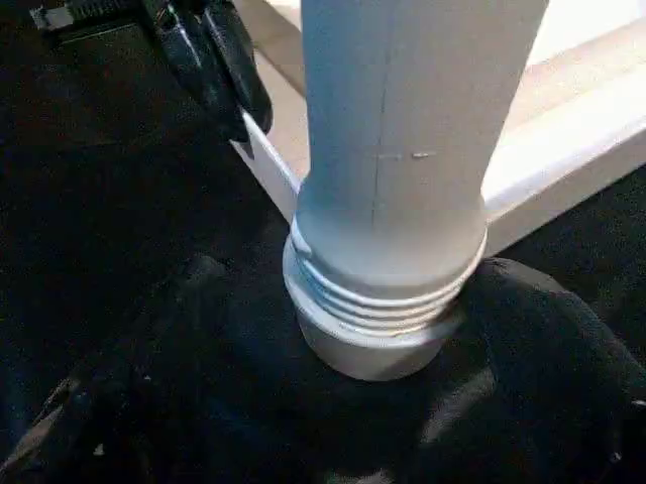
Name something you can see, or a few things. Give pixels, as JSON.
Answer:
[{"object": "corner socket", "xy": [375, 334]}]

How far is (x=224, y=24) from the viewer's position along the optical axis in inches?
5.94
